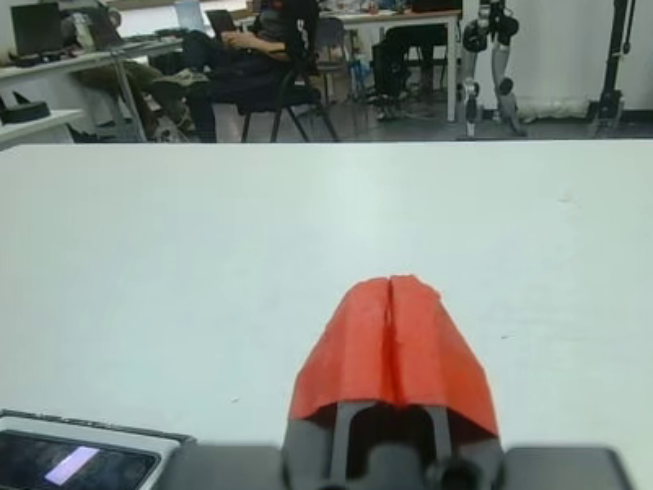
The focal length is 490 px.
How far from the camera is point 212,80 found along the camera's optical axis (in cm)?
274.3

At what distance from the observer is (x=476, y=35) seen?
9.045 feet

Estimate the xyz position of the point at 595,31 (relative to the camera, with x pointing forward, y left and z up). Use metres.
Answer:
(2.871, -1.544, 1.218)

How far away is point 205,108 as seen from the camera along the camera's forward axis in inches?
111.42

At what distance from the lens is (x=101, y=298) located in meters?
0.373

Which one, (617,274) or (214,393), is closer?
(214,393)

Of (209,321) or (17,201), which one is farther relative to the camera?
(17,201)

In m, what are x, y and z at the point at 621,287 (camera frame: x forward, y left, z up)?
(0.290, -0.187, -0.025)

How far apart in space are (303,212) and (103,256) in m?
0.178

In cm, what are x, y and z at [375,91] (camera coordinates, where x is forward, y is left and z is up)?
(386.4, -37.8, 111.9)

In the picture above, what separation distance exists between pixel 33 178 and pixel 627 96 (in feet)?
10.316

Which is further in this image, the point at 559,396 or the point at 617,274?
the point at 617,274

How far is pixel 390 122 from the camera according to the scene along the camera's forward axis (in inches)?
138.97

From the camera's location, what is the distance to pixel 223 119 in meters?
2.890

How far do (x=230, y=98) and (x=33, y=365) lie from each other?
102.23 inches

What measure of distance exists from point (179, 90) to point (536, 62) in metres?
2.113

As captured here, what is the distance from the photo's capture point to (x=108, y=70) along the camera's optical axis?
3.383 metres

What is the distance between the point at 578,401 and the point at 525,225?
209 millimetres

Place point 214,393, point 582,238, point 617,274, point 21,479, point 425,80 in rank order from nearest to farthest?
1. point 21,479
2. point 214,393
3. point 617,274
4. point 582,238
5. point 425,80

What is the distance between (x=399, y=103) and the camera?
3.824 m

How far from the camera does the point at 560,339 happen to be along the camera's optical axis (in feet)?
0.826

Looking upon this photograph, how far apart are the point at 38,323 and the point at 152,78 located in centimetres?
318.5

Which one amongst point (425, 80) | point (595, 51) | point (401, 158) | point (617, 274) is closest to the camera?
point (617, 274)
